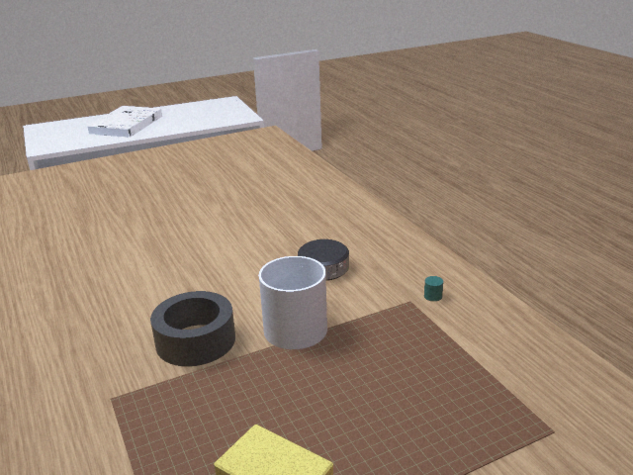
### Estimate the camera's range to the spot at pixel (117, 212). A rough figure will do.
52in

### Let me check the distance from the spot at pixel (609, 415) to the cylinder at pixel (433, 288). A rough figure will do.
12in

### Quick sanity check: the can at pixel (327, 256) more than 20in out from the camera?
Yes

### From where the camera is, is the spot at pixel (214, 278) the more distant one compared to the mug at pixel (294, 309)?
Yes

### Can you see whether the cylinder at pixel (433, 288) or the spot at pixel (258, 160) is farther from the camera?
The spot at pixel (258, 160)

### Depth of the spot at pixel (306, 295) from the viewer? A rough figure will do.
34in

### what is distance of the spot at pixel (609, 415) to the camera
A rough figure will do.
31in

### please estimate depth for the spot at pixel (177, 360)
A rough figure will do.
35in

